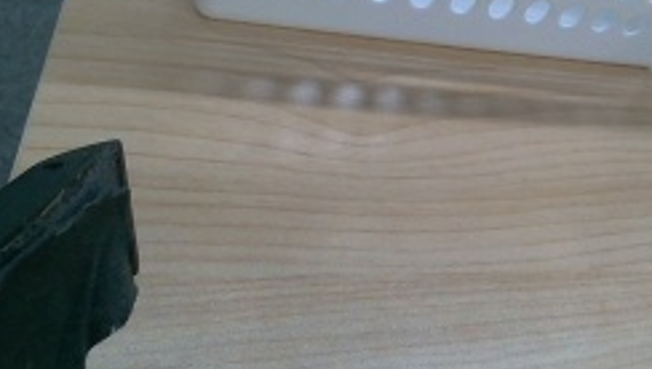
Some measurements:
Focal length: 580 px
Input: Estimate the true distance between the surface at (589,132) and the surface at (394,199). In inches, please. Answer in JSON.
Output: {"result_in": 3.5}
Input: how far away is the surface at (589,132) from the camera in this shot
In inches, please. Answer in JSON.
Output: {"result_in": 7.9}
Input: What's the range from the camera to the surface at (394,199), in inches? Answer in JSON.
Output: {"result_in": 6.3}
